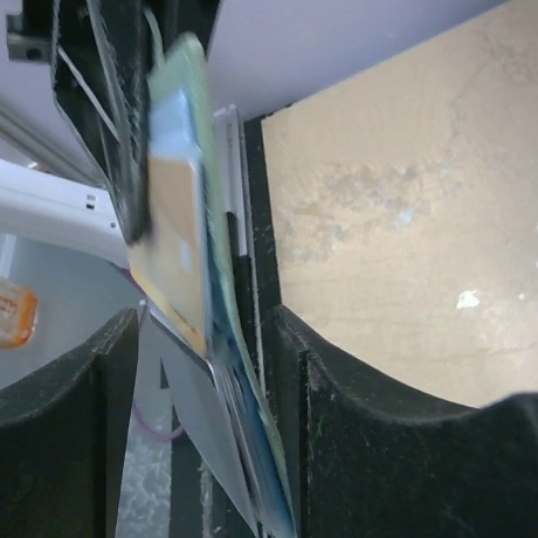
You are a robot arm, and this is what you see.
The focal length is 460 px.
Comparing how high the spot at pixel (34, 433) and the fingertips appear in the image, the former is lower.
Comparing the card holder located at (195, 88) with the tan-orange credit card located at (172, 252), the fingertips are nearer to the tan-orange credit card.
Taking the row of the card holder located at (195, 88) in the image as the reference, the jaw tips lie below it.
